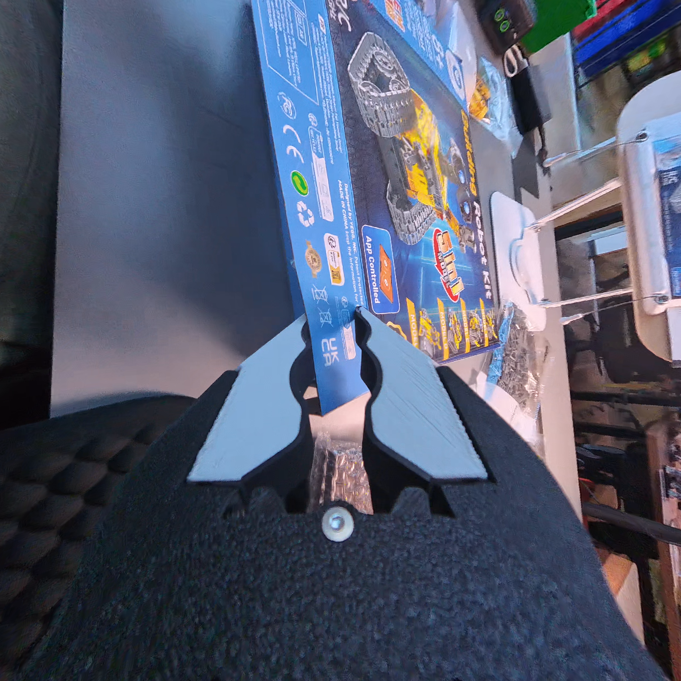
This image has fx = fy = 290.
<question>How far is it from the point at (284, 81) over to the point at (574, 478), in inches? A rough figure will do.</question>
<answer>It comes to 30 in.</answer>
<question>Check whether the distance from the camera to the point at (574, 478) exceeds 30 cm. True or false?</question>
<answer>True</answer>
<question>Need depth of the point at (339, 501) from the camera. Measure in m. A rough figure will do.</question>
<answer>The depth is 0.20 m.</answer>
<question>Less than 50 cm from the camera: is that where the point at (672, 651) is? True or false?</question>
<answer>False</answer>
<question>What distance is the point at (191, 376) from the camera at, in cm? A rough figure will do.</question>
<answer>Roughly 19 cm from the viewpoint.</answer>
